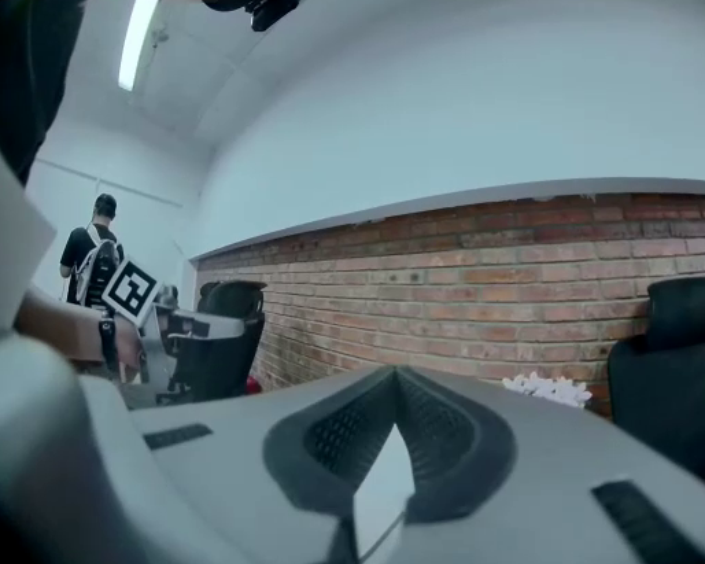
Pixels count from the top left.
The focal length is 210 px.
[request] From this vantage point, how far off is the point at (558, 276) in cm?
[reply] 42.3 cm
[request] Work out how far the point at (259, 154) is from the camera's viewpoint. Give it in cm.
[reply] 143.0 cm
[request] Find the distance between the point at (253, 261) and the camera. Give it in cm.
[reply] 148.9 cm
[request] Estimate how far from the lens the point at (298, 155) is. Give it in cm.
[reply] 104.7 cm
[request] Work out how far the point at (259, 154) is from the point at (558, 276). Give it in cm.
[reply] 195.1 cm
[request] Distance of the point at (567, 320) from the lens in cm?
[reply] 40.2 cm
[request] Determine the distance from the point at (524, 257) to the point at (298, 155). Give it in cm.
[reply] 119.1 cm
